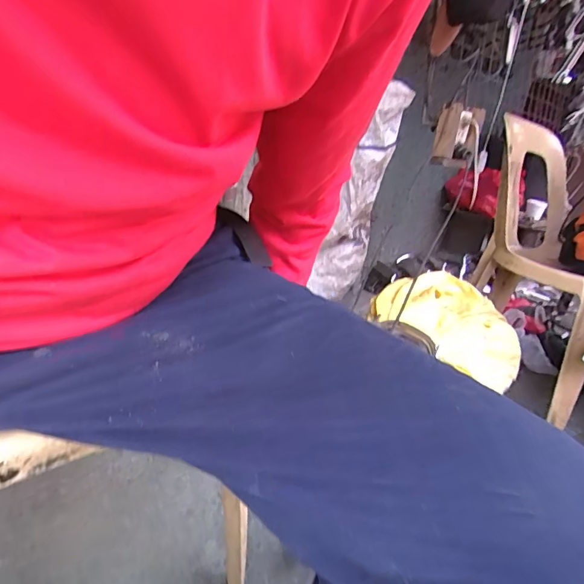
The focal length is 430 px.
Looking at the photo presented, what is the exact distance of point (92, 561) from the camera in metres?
0.665

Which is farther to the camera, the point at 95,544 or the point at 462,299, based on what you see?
the point at 462,299

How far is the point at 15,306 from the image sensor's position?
9.63 inches

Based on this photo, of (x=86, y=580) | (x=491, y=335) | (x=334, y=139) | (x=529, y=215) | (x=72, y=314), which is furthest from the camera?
(x=529, y=215)

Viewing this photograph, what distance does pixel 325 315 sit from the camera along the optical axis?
31.9 cm

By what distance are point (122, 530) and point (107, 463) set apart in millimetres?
143

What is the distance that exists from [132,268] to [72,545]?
630 mm

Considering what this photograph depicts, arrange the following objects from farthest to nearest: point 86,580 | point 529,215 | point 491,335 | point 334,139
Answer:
point 529,215
point 491,335
point 86,580
point 334,139

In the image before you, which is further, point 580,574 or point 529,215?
point 529,215

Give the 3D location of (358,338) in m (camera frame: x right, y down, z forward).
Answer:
(0.046, 0.032, 0.301)

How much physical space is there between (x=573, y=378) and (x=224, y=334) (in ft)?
3.526

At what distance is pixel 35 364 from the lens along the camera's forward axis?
275 mm

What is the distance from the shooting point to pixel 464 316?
3.907ft

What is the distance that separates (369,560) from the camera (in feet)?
0.826

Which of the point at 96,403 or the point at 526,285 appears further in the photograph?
the point at 526,285

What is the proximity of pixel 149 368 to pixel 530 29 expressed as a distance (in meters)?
1.847

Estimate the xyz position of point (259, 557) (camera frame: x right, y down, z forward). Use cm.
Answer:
(-5.2, 43.1, 70.5)

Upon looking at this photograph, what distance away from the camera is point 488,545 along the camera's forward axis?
0.216 m

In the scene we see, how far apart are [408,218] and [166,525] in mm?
1557

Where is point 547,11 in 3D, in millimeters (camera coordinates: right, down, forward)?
(897, -984, 1523)

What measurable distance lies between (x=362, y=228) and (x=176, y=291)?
0.955 meters

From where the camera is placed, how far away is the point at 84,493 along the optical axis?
0.766 m

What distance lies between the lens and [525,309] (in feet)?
5.267
